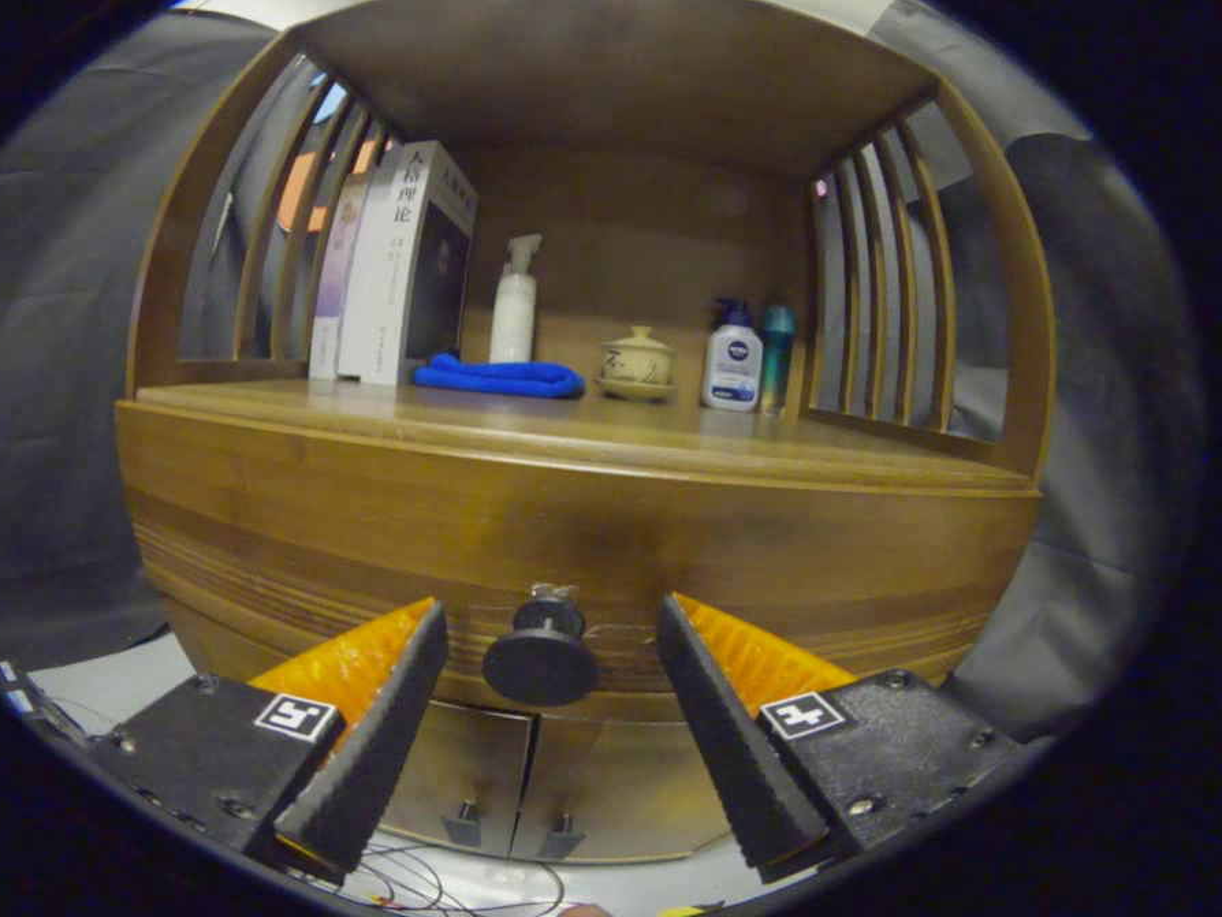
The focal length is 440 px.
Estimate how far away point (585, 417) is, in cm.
24.1
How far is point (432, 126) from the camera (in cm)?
39.2
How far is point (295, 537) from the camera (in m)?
0.156
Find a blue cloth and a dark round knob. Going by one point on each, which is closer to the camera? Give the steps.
Blue cloth: pixel (500, 379), depth ≈ 35.9 cm
Dark round knob: pixel (537, 666), depth ≈ 11.3 cm
Comparison: 11.3 < 35.9
Closer to the camera: dark round knob
